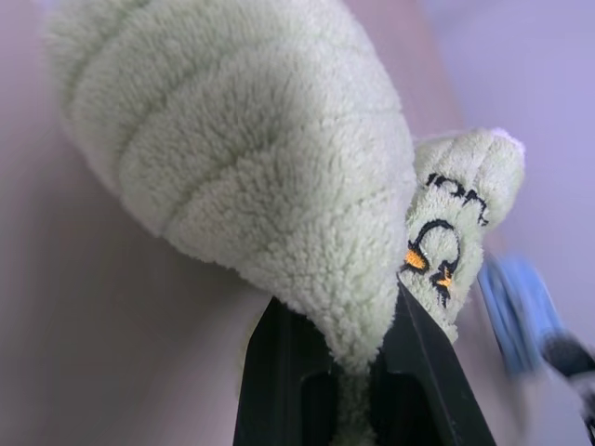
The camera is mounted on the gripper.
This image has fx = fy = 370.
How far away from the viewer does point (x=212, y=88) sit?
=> The distance from the camera to point (x=212, y=88) is 0.060 m.
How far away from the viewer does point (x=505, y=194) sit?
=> The distance from the camera to point (x=505, y=194) is 0.139 m.
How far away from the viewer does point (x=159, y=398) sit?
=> The distance from the camera to point (x=159, y=398) is 0.123 m.
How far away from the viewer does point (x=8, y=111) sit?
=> The distance from the camera to point (x=8, y=111) is 0.115 m.
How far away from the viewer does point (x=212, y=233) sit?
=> The distance from the camera to point (x=212, y=233) is 0.062 m.
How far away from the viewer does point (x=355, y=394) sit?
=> The distance from the camera to point (x=355, y=394) is 0.063 m.
